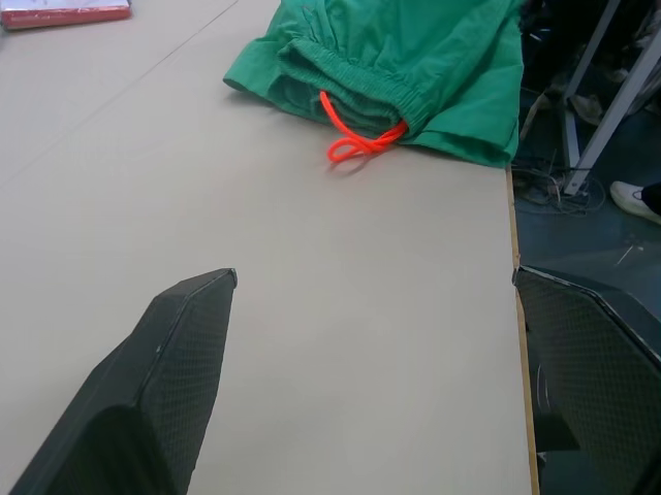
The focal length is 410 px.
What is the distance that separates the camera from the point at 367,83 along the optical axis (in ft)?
1.063

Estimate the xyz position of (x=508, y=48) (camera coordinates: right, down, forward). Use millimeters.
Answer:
(152, -169, 343)

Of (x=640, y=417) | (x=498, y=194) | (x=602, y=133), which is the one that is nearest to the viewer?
(x=640, y=417)

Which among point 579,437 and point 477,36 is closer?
point 579,437

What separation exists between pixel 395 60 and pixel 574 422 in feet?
1.078

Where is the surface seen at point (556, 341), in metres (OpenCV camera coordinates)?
(0.046, 0.020, 0.083)

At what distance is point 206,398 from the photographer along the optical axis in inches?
3.04

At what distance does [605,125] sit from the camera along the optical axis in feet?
3.793

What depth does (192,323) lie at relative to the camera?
72mm

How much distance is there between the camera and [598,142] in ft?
3.909

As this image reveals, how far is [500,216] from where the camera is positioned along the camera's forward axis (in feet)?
0.967

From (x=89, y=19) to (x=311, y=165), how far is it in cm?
44.4

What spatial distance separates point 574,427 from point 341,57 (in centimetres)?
33.0

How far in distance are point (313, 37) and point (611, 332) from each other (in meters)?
0.344

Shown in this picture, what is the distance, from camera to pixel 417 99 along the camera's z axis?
0.323m

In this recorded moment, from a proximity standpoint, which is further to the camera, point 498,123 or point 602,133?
point 602,133

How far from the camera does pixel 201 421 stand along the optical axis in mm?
75

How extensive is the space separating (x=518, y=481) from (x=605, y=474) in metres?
0.132

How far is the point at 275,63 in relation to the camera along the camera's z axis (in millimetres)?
353

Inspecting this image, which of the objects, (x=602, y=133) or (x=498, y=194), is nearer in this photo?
(x=498, y=194)

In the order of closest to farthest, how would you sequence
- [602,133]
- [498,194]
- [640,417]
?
[640,417]
[498,194]
[602,133]

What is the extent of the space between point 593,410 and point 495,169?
0.909ft

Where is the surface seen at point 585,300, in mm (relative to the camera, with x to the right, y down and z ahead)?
(46, 10, 73)
